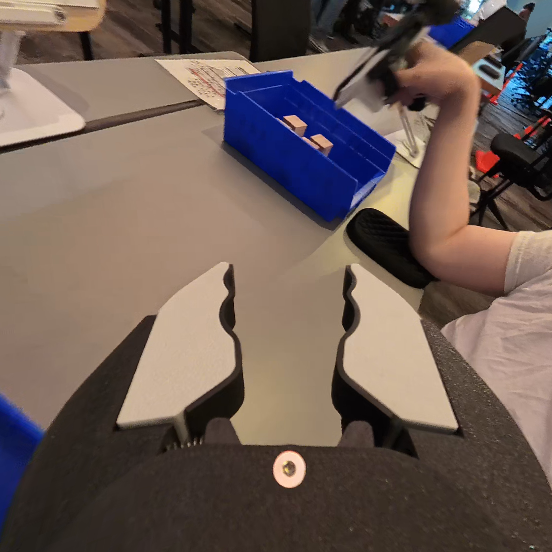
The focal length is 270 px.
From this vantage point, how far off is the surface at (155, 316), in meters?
It's about 0.093 meters away.
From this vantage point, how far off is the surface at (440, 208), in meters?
It's about 0.431 meters away.
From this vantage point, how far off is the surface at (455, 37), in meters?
It's about 1.508 meters away.
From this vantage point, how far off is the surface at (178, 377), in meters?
It's about 0.071 meters away.
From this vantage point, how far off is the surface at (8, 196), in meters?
It's about 0.333 meters away.
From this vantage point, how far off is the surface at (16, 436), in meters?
It's about 0.222 meters away.
